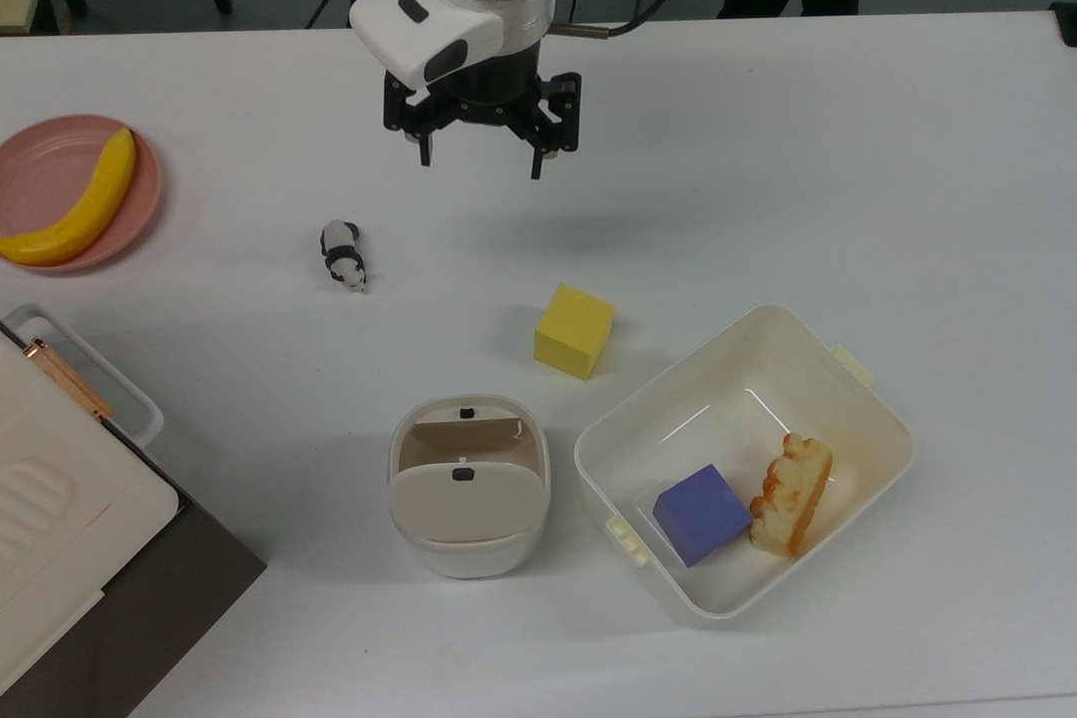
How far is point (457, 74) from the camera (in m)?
0.598
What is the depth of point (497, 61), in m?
0.581
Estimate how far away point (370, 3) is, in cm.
54.0
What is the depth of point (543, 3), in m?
0.548
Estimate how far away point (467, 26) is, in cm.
53.0
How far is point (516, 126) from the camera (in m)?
0.669
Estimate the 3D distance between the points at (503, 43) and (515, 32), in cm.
1.0
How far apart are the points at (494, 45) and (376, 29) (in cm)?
7.2
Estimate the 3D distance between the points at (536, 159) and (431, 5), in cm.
19.7
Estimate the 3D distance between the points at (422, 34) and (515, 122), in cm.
14.4
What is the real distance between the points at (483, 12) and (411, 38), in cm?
4.6
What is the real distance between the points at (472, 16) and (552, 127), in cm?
17.6
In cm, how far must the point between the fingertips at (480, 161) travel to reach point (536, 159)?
5.3
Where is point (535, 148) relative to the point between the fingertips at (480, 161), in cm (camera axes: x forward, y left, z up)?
-4.1, -4.6, 0.1
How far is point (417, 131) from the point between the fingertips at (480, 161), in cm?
6.8
